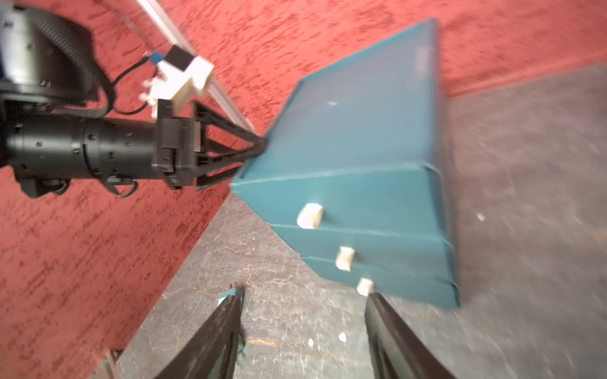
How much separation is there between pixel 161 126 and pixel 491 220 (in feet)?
1.302

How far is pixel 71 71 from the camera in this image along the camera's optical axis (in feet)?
0.568

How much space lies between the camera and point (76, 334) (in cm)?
49.0

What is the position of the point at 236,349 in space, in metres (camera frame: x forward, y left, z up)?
(0.088, 0.026, -0.063)

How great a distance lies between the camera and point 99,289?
1.706 feet

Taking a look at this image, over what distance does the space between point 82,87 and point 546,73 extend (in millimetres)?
691

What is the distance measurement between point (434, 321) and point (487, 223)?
0.140 metres

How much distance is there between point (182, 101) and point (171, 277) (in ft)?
1.942

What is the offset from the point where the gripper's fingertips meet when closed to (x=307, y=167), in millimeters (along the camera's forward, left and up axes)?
(77, -5, 65)

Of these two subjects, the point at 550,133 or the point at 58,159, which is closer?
the point at 58,159

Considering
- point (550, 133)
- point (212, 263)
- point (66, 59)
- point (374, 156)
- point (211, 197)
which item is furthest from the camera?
point (211, 197)

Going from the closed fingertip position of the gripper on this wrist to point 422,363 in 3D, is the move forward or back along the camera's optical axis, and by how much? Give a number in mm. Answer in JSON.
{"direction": "back", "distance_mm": 37}

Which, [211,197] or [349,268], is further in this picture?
[211,197]

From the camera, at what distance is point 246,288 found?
42.8 cm

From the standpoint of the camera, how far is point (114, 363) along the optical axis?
1.611 feet

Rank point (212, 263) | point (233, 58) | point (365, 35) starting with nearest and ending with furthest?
point (365, 35), point (212, 263), point (233, 58)

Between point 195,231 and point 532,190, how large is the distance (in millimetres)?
792

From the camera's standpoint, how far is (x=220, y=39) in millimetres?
626

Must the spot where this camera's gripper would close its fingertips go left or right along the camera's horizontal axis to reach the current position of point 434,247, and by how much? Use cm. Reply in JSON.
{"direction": "right", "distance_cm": 10.4}

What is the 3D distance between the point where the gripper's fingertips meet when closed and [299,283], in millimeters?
296

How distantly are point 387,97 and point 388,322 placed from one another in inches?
6.17

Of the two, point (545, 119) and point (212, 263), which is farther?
point (212, 263)

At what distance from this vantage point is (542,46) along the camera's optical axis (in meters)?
0.375

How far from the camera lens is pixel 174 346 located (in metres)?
0.429

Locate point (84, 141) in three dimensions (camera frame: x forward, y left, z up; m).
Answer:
(0.181, 0.184, 0.036)

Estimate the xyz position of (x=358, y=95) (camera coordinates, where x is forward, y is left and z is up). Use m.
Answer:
(0.204, -0.056, 0.082)

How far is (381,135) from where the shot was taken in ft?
0.486
